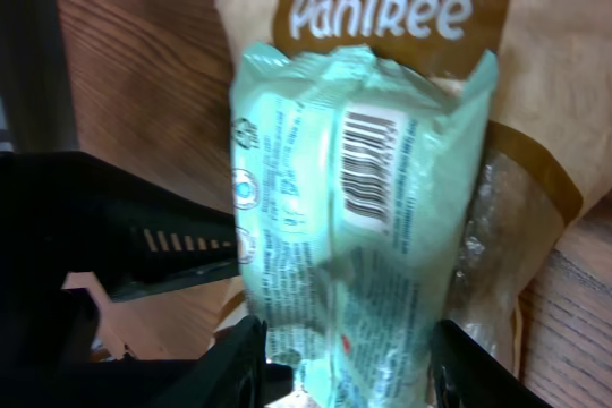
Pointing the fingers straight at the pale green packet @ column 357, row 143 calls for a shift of 0.0 cm to the left and 4.8 cm up.
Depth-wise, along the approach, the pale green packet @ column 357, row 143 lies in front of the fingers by 1.2 cm.
